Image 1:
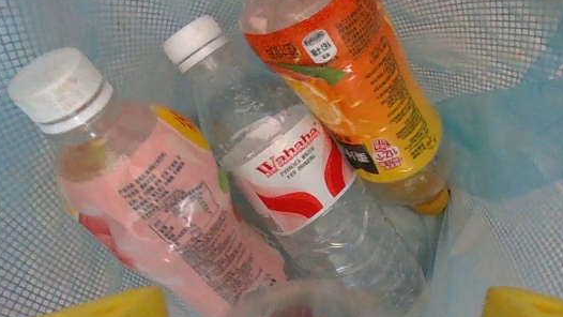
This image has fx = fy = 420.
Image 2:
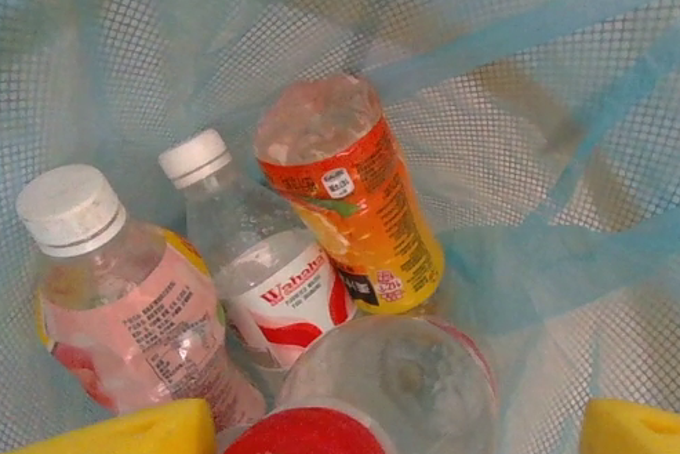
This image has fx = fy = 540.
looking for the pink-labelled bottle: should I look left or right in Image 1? left
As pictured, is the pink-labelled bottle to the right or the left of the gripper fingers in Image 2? left
